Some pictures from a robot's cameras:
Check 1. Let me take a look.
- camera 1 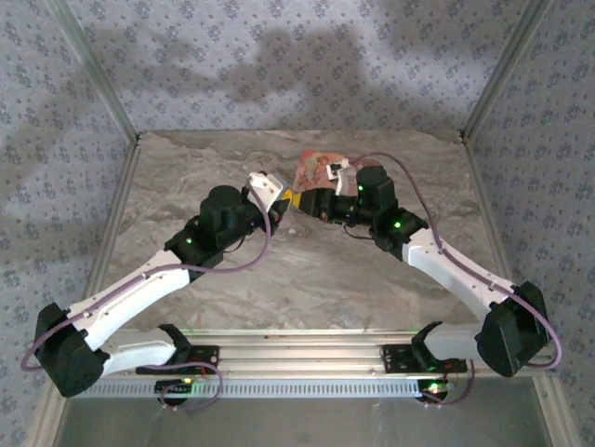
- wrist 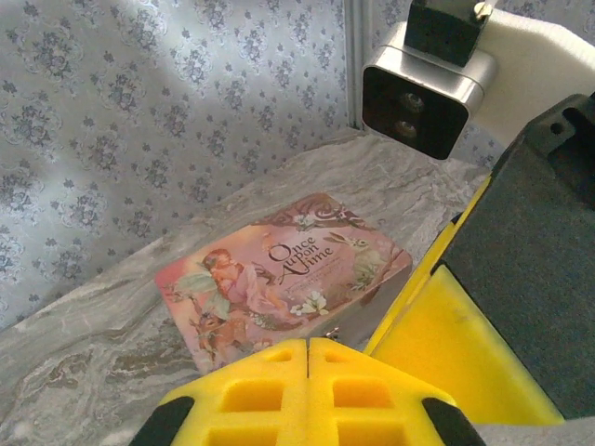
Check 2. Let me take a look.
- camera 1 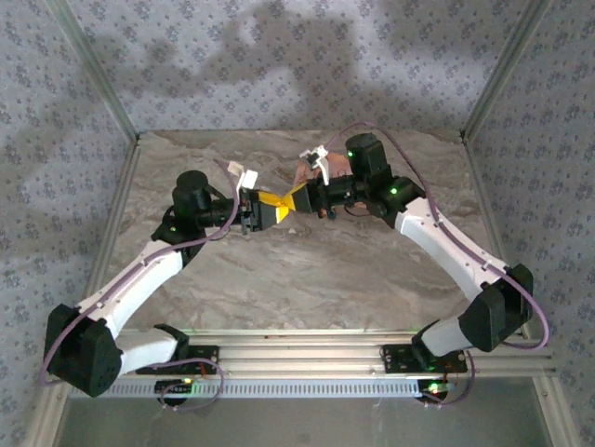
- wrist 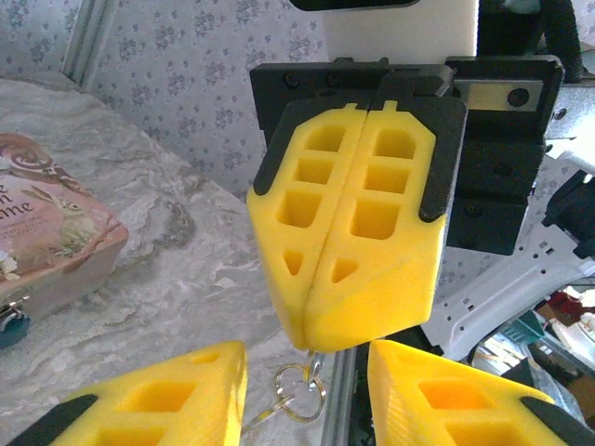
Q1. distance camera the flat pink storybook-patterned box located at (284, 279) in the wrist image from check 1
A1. Close to 0.394m.

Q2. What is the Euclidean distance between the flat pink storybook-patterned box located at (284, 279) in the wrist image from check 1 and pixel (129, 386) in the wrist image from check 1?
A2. It comes to 0.215m.

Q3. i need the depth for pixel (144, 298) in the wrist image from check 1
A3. It's 0.507m away.

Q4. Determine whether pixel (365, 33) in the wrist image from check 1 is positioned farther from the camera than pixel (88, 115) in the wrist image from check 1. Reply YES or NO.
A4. YES.

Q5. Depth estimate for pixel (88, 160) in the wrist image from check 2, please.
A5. Pixel (88, 160) in the wrist image from check 2 sits about 0.564m away.

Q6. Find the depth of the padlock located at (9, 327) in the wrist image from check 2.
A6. Depth: 0.299m.

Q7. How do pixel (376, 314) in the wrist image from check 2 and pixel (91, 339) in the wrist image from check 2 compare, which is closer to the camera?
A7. Pixel (376, 314) in the wrist image from check 2 is in front.

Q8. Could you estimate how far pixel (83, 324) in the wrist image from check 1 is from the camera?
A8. Approximately 0.483m.

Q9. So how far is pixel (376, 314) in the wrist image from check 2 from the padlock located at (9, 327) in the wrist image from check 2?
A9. It comes to 0.343m.

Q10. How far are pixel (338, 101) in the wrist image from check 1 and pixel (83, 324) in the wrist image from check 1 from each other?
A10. Close to 0.649m.

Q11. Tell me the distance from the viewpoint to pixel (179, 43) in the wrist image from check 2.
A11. It's roughly 0.701m from the lens.

